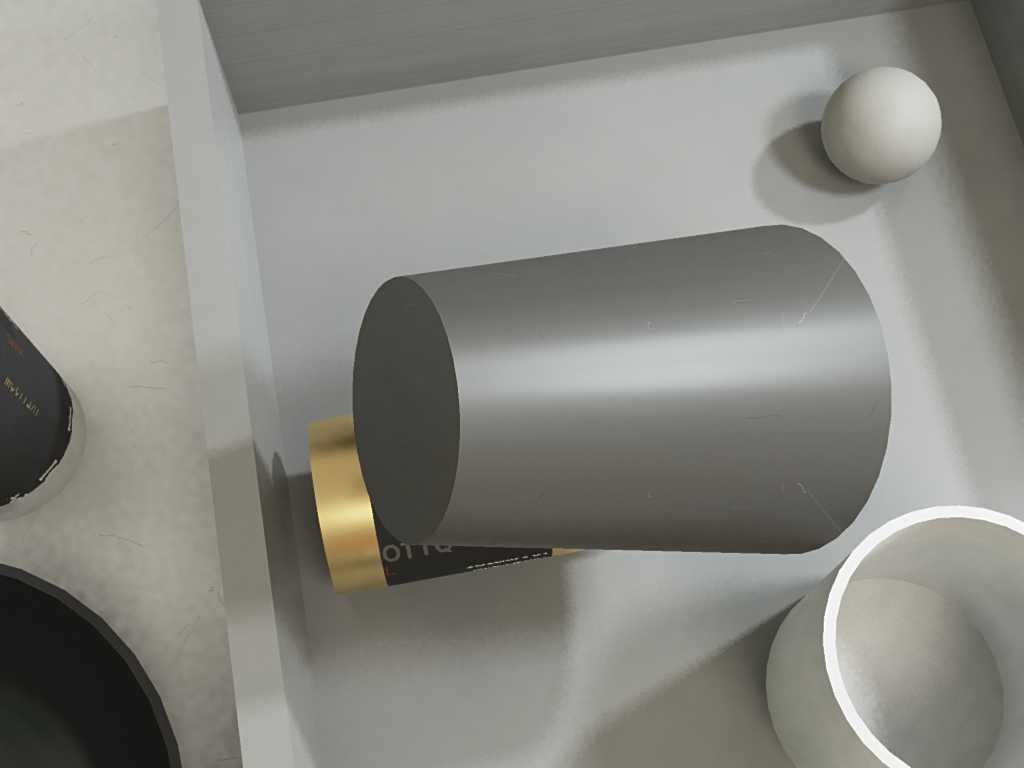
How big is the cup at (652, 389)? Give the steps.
Real span ≈ 13.1 cm
Edge pixels: (352, 389), (891, 389)
Apparent span = 891 - 352 = 539 px
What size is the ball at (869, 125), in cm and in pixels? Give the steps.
Real span ≈ 3.9 cm
Edge pixels: (821, 125), (940, 125)
Apparent span = 940 - 821 = 119 px
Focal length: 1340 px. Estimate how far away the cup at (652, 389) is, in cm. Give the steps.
Depth = focal length · real span / apparent span = 1340 · 13.1 / 539 = 32.6 cm
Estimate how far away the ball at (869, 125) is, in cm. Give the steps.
Depth = focal length · real span / apparent span = 1340 · 3.9 / 119 = 43.9 cm
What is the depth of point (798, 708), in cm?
37.4
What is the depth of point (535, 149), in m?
0.479
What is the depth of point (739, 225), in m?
0.469
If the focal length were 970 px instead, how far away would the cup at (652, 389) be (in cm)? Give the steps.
Depth = focal length · real span / apparent span = 970 · 13.1 / 539 = 23.6 cm
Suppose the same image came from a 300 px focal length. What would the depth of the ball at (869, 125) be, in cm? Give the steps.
Depth = focal length · real span / apparent span = 300 · 3.9 / 119 = 9.8 cm
